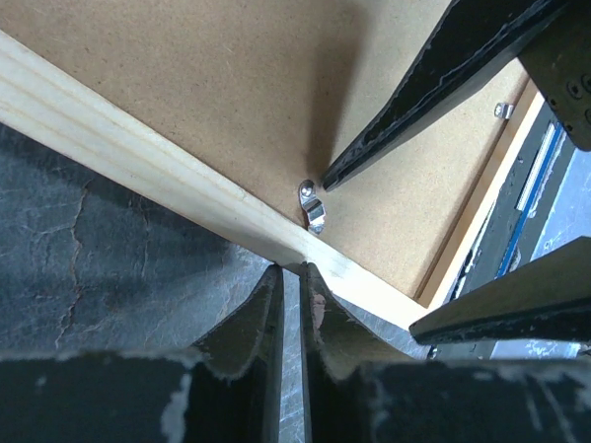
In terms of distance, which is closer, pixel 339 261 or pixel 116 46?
pixel 116 46

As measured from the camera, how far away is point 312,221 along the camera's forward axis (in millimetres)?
156

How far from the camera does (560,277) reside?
0.117m

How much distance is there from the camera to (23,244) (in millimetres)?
105

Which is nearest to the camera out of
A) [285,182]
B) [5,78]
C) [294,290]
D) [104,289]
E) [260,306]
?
[5,78]

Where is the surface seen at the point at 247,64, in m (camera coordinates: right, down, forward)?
(-0.014, -0.044, 0.120)

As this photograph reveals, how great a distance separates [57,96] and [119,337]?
0.250ft

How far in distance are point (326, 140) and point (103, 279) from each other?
8.5cm

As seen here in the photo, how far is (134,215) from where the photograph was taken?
0.123 metres

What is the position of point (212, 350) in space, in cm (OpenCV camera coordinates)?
(-1.5, 2.3, 7.8)

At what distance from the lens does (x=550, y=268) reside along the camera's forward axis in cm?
12.6

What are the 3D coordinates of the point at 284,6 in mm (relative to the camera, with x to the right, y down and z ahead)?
(-3, -62, 122)

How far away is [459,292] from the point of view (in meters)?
0.298

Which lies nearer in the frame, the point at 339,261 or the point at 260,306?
the point at 260,306

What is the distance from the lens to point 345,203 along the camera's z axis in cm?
16.8

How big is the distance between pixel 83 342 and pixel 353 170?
0.097 metres

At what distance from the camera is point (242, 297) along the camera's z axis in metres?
0.161

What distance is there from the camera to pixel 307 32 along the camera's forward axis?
13.0 cm

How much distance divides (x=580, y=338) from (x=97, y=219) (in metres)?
0.129

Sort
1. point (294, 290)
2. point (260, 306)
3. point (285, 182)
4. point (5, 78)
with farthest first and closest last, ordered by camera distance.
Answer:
1. point (294, 290)
2. point (285, 182)
3. point (260, 306)
4. point (5, 78)

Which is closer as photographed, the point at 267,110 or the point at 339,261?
the point at 267,110

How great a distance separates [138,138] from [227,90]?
0.032 meters

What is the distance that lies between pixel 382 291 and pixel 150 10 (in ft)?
0.466
